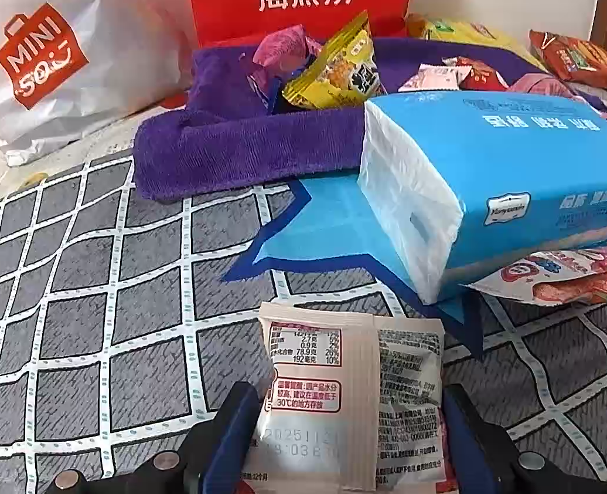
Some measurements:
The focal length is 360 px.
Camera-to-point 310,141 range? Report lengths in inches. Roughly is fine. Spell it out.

seven inches

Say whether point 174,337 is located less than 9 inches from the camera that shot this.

yes

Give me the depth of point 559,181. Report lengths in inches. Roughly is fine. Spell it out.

four inches

